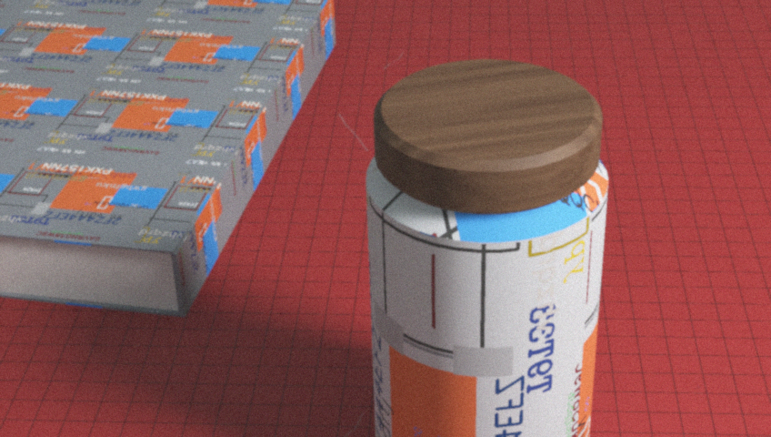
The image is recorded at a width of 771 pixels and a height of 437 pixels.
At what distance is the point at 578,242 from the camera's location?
33.1 centimetres

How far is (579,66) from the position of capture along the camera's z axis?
0.615 metres

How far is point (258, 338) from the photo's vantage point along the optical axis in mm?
452

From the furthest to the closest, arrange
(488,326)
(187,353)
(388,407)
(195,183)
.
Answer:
(195,183) → (187,353) → (388,407) → (488,326)

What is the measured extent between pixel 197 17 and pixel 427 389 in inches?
11.88

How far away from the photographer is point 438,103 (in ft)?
1.110

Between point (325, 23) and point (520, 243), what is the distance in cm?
31.8

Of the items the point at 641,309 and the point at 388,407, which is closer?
the point at 388,407

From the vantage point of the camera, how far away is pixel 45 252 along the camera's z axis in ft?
1.517

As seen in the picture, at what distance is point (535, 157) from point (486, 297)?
38 mm

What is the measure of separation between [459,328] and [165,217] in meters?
0.163

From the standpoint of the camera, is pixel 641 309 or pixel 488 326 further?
pixel 641 309

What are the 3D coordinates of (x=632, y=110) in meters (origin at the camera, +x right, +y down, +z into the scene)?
(0.105, -0.046, 0.578)

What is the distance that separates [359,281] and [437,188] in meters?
0.162

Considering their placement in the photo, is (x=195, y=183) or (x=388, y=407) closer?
(x=388, y=407)

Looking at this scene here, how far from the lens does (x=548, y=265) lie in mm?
329

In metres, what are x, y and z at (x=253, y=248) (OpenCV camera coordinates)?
(-0.049, 0.011, 0.497)

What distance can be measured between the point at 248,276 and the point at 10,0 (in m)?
0.226

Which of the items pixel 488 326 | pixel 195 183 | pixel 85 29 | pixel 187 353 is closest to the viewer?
pixel 488 326

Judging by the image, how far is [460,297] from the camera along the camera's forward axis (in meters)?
0.331

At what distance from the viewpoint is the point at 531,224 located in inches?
12.72

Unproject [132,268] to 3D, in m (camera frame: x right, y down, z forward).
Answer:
(-0.086, 0.017, 0.458)

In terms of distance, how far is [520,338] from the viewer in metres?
0.338
